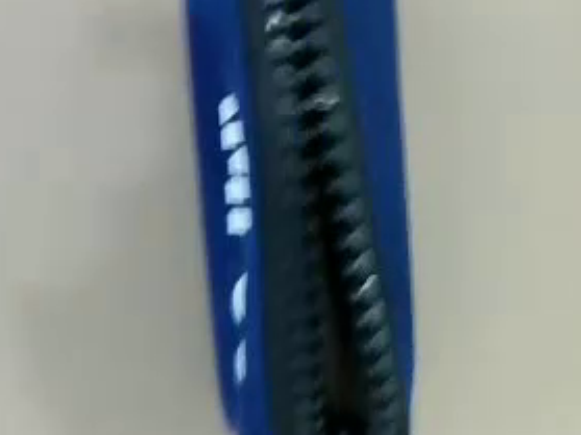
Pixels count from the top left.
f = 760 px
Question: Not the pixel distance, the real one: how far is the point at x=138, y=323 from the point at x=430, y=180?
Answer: About 0.14 meters

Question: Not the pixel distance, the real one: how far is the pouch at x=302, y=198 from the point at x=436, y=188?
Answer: About 0.12 meters

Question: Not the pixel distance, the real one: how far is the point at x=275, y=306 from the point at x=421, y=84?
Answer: About 0.14 meters

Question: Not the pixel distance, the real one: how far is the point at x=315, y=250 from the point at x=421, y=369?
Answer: About 0.13 meters

